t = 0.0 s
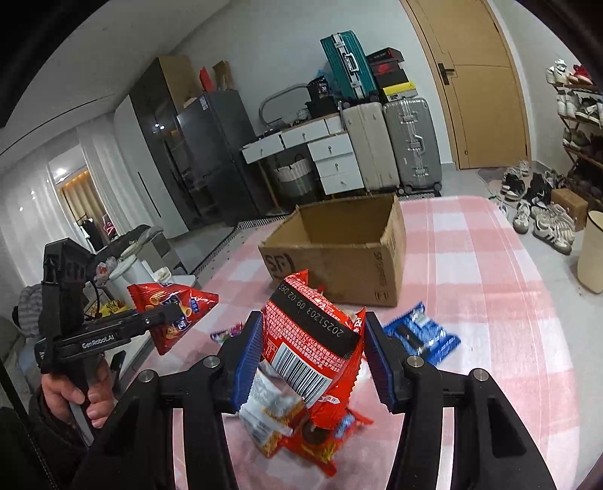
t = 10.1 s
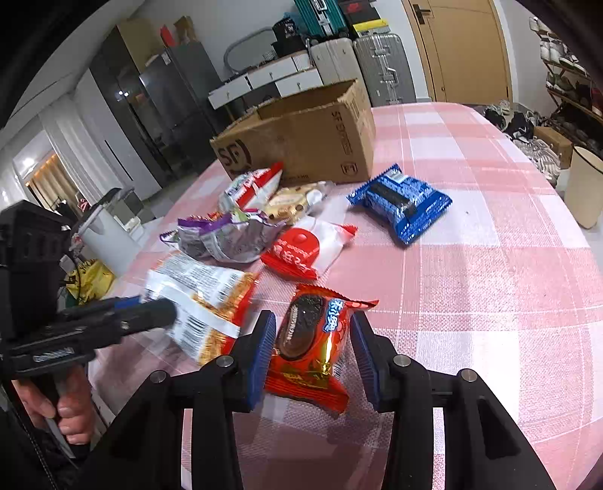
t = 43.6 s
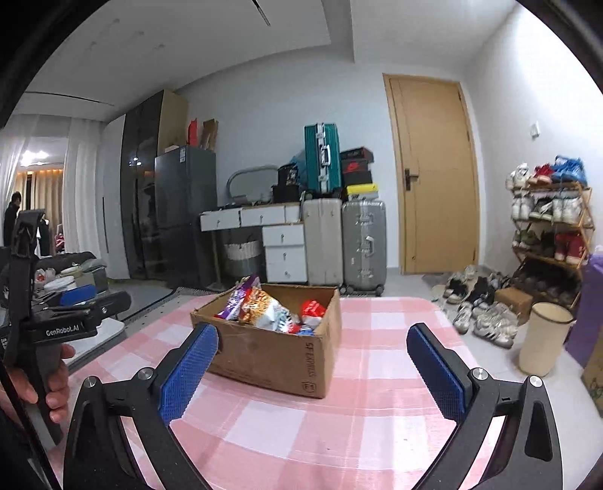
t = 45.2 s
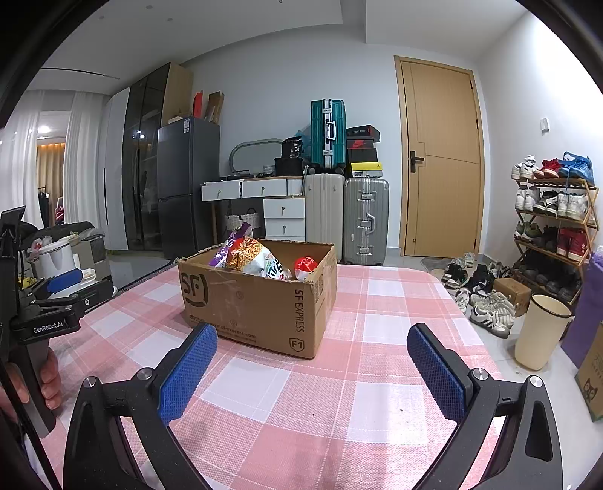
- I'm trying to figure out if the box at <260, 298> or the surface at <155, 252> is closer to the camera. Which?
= box at <260, 298>
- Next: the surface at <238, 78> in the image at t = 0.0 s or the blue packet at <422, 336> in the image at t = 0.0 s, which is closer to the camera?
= blue packet at <422, 336> in the image at t = 0.0 s
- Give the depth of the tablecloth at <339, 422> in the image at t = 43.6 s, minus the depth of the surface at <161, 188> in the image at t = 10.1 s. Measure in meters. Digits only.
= -2.70
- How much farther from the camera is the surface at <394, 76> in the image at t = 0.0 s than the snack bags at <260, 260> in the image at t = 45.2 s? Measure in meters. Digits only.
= 1.15
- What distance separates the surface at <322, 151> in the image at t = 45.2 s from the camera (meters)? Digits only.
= 1.97
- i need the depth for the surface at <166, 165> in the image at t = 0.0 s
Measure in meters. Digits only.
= 2.73
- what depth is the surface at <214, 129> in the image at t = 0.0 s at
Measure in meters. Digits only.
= 2.09
